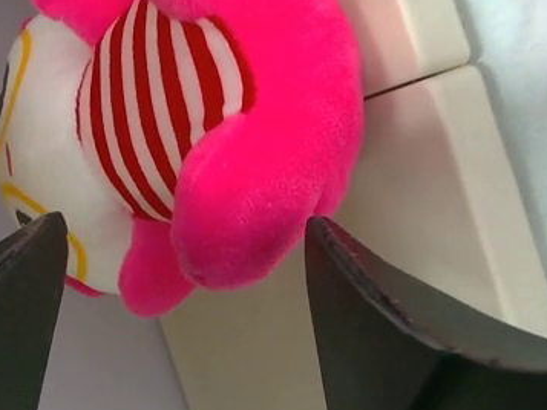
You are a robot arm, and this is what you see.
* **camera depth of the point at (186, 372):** 36.7 centimeters
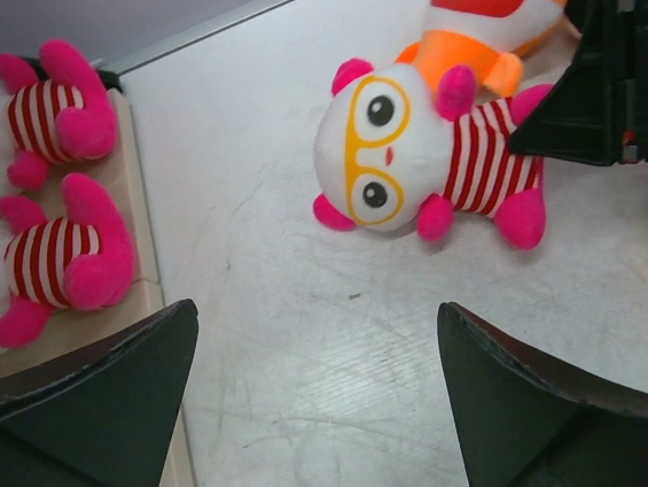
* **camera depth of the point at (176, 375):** 13.1 centimeters
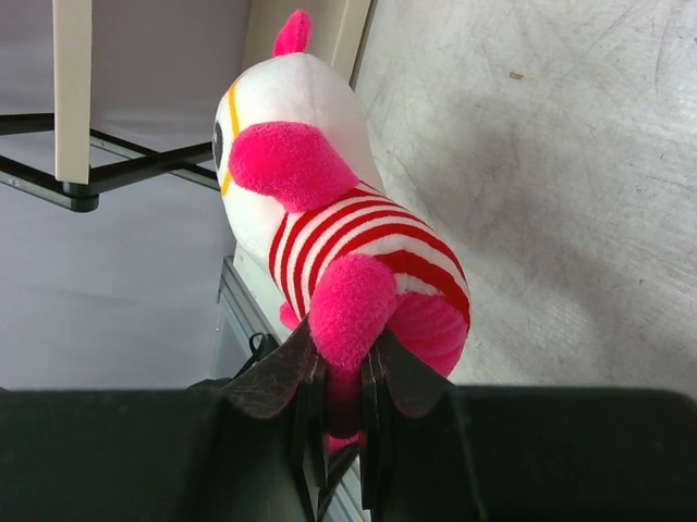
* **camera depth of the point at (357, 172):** 16.9 centimeters
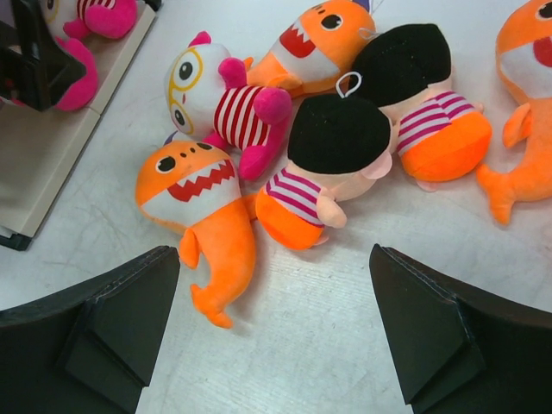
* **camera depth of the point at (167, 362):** 39.1 centimeters
